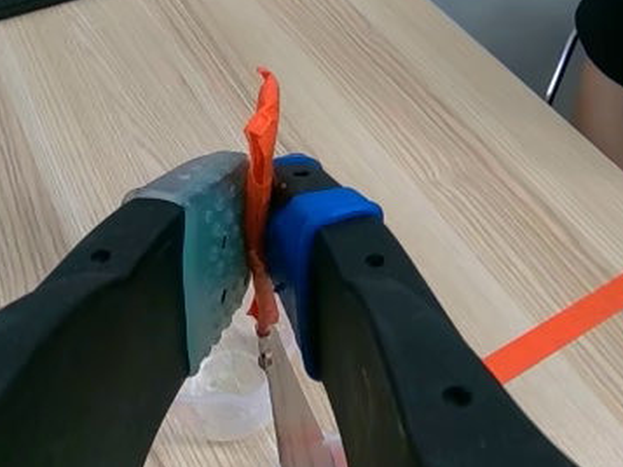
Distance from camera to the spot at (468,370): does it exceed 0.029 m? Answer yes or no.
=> Yes.
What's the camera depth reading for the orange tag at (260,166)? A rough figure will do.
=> 0.12 m.
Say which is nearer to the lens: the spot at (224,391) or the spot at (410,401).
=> The spot at (410,401).
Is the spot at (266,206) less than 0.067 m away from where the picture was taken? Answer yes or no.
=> No.
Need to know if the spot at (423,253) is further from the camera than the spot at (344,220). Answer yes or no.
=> Yes.
